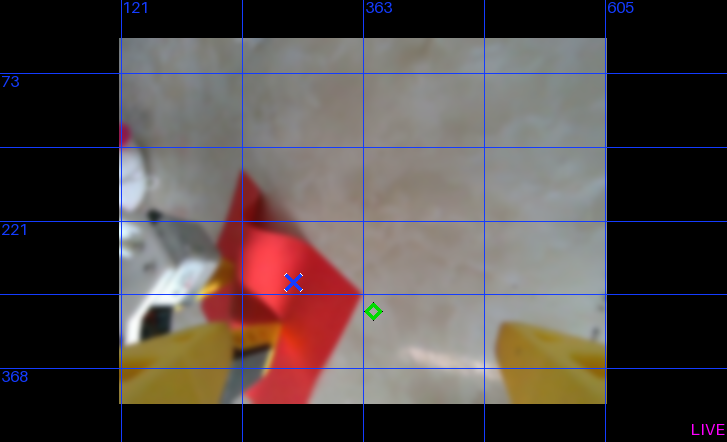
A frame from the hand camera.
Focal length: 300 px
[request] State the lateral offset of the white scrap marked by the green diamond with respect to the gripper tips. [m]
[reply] 0.006 right
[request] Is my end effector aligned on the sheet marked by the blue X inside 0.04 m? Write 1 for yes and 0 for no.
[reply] 0
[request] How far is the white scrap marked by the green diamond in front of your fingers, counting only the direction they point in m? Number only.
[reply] 0.079
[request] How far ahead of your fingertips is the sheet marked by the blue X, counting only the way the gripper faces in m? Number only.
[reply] 0.127
